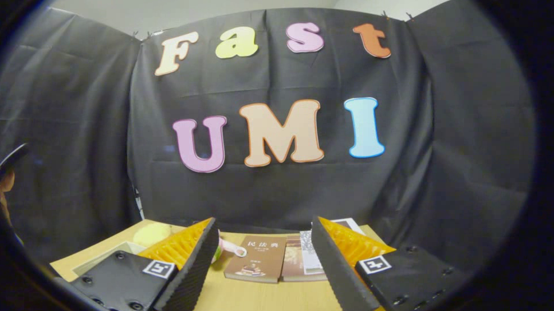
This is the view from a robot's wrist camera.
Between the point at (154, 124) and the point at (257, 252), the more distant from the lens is the point at (154, 124).
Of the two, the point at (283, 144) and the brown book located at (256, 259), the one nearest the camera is the brown book located at (256, 259).
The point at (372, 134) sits 0.823 m from the camera.
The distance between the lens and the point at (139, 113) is 0.915 m.
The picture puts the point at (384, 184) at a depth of 0.800 m.
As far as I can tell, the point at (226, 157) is 0.899 m from the camera.
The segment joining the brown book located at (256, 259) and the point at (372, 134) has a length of 0.786 m.
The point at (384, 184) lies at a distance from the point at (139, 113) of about 1.455 m.
